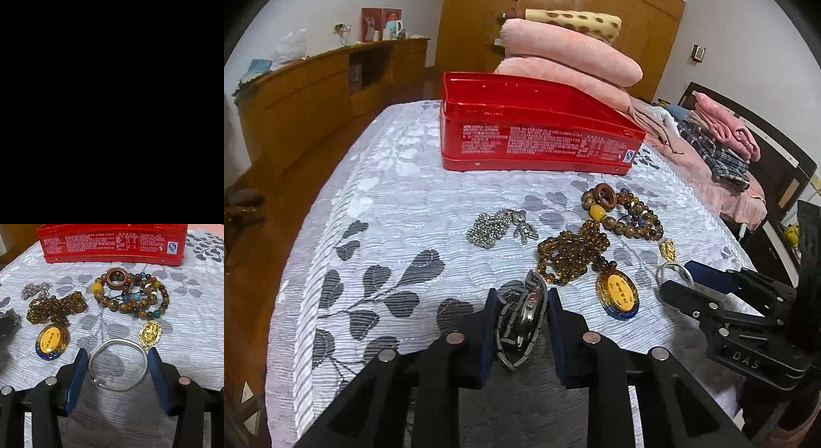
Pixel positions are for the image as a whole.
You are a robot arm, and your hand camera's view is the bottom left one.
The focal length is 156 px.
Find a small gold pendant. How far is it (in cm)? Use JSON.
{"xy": [150, 334], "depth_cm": 13.8}
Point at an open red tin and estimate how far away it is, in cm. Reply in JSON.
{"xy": [112, 244], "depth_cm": 21.4}
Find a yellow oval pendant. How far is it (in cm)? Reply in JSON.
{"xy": [51, 342], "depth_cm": 13.4}
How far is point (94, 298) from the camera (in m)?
0.180
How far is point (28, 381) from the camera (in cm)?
11.3
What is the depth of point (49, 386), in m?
0.066
